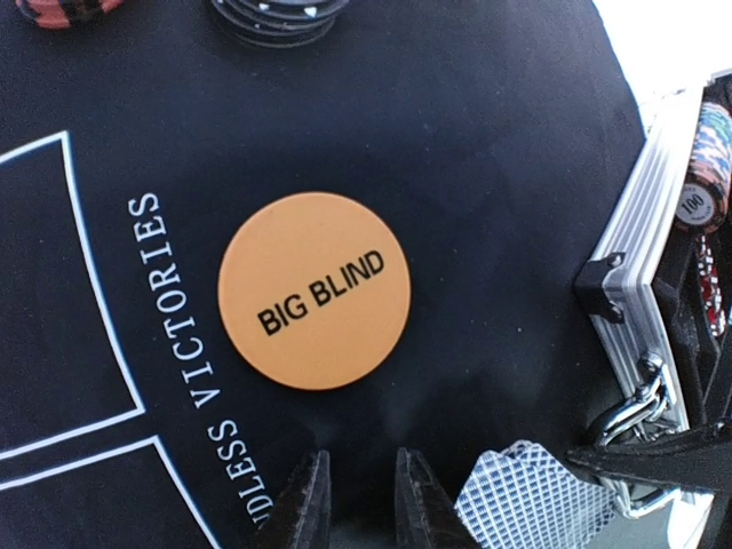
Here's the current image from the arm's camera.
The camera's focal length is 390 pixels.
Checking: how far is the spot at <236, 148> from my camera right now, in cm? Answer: 8.9 cm.
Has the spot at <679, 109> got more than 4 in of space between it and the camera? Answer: Yes.
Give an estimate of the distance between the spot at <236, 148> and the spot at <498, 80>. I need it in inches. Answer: 3.8 in.
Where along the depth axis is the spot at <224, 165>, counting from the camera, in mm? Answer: 88 mm.
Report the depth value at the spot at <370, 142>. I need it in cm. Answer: 10.4 cm.
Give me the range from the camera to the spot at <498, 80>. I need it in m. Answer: 0.125 m.
